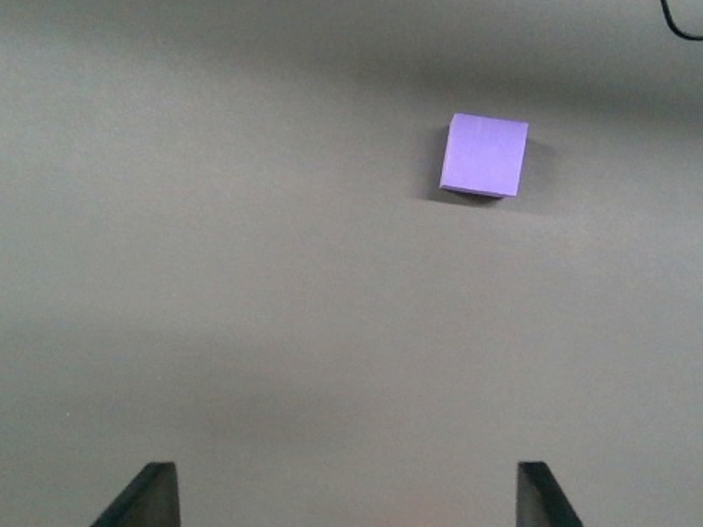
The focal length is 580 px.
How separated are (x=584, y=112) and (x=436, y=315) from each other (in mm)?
231

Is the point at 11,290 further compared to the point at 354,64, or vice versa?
the point at 11,290

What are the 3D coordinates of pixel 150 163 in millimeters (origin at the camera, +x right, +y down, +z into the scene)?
(-194, -96, 566)

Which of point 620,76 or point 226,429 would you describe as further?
point 226,429

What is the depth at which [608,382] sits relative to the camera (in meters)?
0.535

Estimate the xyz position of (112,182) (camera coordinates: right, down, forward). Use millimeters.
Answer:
(-232, -78, 571)

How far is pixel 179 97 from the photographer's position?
0.558 m

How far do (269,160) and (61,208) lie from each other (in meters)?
0.213

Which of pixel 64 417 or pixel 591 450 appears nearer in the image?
pixel 591 450

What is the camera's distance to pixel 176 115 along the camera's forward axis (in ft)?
1.836

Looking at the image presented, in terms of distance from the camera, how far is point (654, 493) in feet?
1.763

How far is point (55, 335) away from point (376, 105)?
15.40 inches

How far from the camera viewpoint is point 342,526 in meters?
0.571

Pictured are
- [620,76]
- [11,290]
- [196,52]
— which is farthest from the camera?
[11,290]

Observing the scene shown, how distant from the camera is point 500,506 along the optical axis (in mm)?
554

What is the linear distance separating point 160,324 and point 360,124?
0.904 ft

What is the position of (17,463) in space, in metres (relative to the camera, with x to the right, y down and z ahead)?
(-0.346, 0.207, 0.602)

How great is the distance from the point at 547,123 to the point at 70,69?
1.491ft

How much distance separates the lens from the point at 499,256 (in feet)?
1.765

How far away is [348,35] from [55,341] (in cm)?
41.6

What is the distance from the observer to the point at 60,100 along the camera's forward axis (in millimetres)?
570

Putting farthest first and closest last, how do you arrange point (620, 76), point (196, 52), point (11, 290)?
point (11, 290)
point (196, 52)
point (620, 76)

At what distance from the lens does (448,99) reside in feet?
1.748
